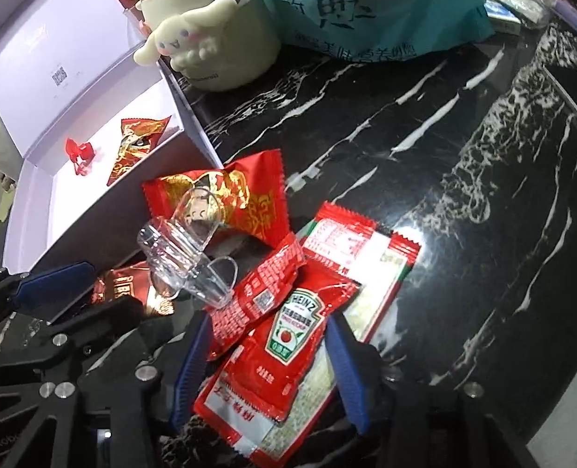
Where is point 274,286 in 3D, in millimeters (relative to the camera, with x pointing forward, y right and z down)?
(137, -7, 26)

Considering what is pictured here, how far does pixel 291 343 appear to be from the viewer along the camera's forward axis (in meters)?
0.126

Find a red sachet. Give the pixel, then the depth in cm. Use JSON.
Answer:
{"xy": [265, 294], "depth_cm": 13.7}

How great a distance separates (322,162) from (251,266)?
0.079m

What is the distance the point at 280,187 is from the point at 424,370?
11.7cm

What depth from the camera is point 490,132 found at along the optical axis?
0.152 meters

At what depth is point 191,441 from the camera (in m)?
0.127

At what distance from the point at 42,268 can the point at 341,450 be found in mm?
222

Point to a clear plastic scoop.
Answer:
(186, 257)

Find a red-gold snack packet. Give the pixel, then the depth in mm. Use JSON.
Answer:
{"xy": [232, 197], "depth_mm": 142}

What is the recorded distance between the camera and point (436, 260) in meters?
0.134

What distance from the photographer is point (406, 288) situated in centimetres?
13.4

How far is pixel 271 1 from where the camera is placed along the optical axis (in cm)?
16.4

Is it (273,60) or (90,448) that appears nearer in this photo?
(90,448)

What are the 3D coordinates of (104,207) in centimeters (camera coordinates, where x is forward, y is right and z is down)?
(14.6, -11.0, -1.7)

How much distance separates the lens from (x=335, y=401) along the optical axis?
120mm

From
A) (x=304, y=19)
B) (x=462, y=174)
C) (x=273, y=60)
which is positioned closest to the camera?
(x=462, y=174)

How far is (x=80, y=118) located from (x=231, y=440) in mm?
370

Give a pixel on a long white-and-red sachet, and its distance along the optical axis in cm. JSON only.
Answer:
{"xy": [353, 266], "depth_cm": 13.5}

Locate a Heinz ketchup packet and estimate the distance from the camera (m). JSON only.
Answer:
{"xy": [293, 327], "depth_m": 0.129}

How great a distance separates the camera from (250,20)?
17.2 centimetres

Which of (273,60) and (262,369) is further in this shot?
(273,60)
